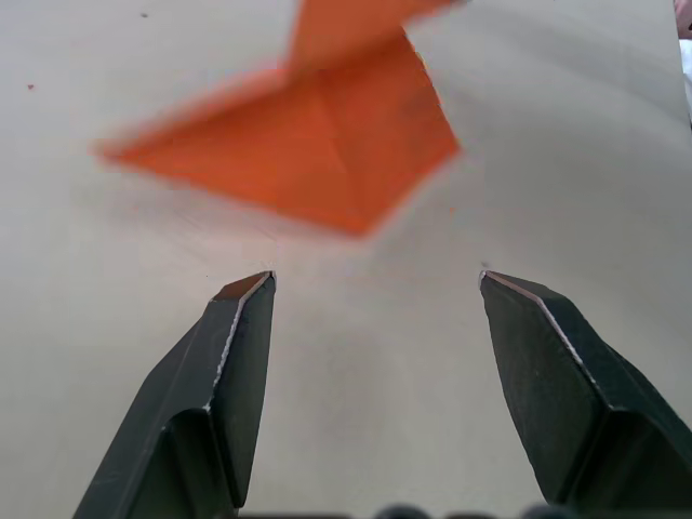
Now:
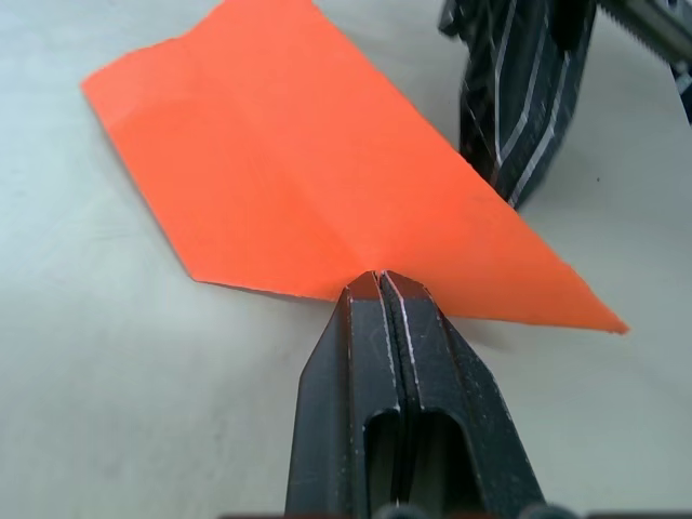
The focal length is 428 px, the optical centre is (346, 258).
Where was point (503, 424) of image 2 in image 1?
on the gripper
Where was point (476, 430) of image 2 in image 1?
on the gripper
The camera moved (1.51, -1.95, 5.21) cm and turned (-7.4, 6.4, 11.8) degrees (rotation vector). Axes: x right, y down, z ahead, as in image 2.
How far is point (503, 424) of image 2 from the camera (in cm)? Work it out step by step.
Same point in image 1: it moves with the camera, so can't triangulate
Depth by eye ≈ 5.9 cm
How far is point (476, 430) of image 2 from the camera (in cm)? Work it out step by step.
Same point in image 1: it moves with the camera, so can't triangulate
Depth by eye ≈ 5.7 cm
